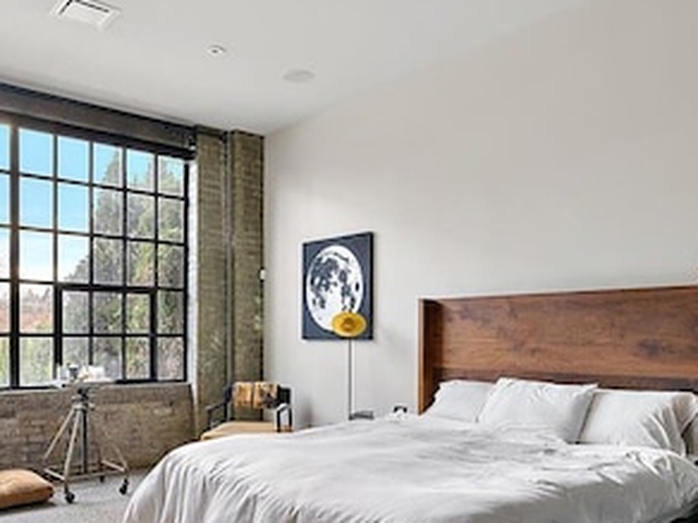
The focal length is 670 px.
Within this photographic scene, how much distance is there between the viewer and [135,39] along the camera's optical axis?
4720mm

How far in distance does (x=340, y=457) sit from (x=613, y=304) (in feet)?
6.21

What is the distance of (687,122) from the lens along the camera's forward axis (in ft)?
12.6

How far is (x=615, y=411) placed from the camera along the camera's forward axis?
3.54m

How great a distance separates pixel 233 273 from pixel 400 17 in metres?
3.02

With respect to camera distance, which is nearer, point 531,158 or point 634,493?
point 634,493

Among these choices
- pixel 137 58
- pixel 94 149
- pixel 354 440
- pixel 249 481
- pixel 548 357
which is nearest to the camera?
pixel 249 481

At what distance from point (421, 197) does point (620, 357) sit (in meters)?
2.03

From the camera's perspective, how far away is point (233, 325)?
651cm

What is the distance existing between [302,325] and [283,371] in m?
0.54

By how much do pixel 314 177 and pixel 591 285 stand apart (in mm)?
2921

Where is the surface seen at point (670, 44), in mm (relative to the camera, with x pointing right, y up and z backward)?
(1756, 1167, -3945)

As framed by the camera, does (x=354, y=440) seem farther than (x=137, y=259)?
No

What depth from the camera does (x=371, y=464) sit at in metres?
2.83

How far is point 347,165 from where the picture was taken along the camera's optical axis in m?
5.93

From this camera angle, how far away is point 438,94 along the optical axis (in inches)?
205

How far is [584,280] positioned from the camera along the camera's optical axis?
4.19 meters

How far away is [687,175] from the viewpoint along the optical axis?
3.81 m

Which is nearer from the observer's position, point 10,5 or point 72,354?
point 10,5

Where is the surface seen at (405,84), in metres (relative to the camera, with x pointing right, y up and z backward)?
(0.42, 1.35, -5.48)

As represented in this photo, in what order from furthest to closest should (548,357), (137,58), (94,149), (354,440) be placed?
(94,149) → (137,58) → (548,357) → (354,440)

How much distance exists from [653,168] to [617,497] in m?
2.08

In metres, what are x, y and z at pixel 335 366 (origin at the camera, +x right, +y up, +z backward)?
(-0.13, -0.94, -5.82)
